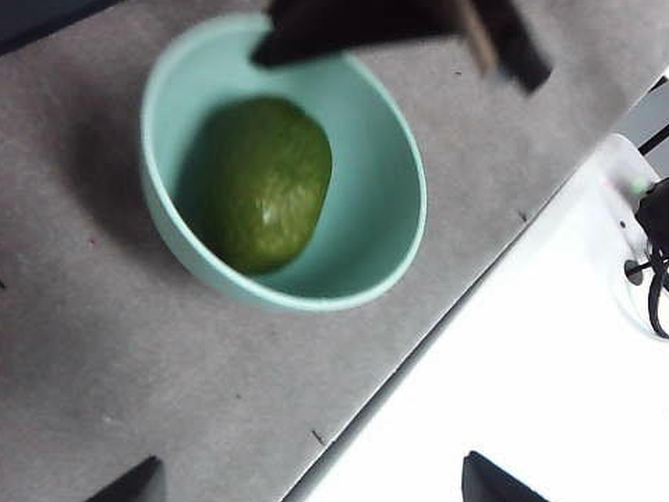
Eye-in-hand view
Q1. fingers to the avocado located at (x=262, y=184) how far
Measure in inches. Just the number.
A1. 6.6

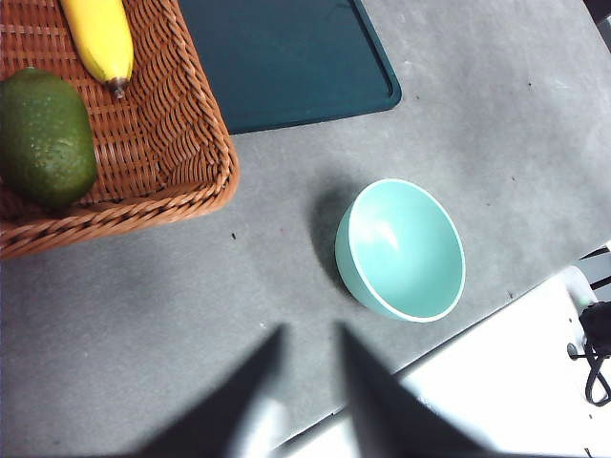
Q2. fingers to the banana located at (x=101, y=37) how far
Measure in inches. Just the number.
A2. 10.4

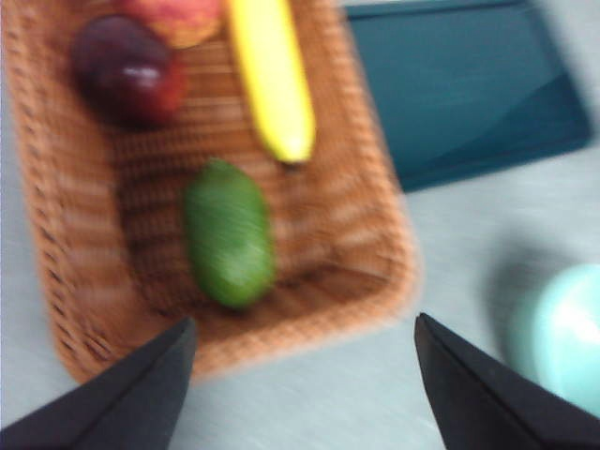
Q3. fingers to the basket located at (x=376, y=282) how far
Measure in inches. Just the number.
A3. 5.5

